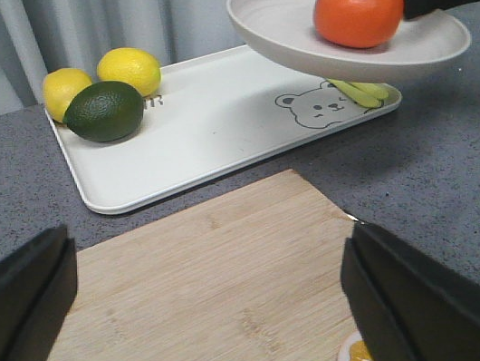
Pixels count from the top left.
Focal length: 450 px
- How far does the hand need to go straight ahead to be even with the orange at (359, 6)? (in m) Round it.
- The along-axis distance from the fingertips to the orange at (359, 6) works out to 0.27 m.
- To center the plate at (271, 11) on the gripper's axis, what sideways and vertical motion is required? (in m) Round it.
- Aligning the claw with the plate at (271, 11) in the end effector's frame takes 0.07 m to the right and 0.05 m up.
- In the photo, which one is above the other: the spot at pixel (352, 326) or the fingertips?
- The fingertips appear above the spot at pixel (352, 326) in the photo.
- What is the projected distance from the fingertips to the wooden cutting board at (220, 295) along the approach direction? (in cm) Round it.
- To be level with the wooden cutting board at (220, 295), the gripper must still advance 15 cm.
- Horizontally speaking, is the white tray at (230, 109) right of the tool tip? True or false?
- true
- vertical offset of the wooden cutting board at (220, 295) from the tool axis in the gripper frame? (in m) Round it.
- The up/down move of the end effector in its own frame that lines it up with the wooden cutting board at (220, 295) is 0.13 m down.
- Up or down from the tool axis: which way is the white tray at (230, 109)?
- For pointing at the white tray at (230, 109), the required vertical shift in the gripper frame is down.
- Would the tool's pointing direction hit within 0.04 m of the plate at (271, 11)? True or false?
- false
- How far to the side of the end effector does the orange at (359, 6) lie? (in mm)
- Lining my fingers up with the orange at (359, 6) takes a sideways move of 122 mm to the right.
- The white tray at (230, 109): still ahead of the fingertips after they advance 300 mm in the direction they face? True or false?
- true
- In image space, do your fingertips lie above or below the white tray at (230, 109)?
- In the image, the fingertips are below the white tray at (230, 109).
